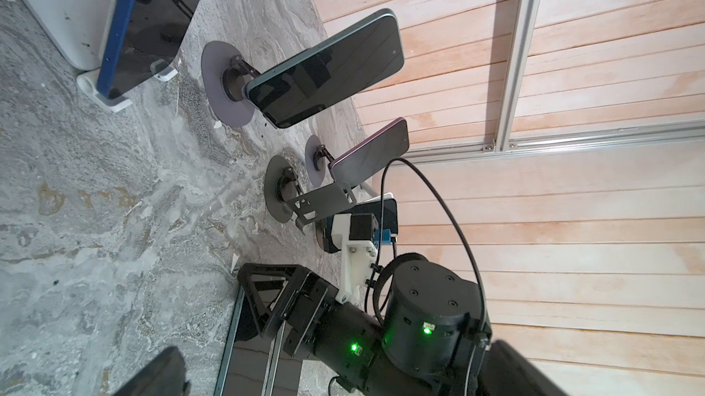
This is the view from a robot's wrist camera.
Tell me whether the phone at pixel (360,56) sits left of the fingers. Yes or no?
no
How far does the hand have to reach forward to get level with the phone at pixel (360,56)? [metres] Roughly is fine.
0.24
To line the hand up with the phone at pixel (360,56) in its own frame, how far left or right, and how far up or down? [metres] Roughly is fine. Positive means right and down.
(0.03, -0.06)
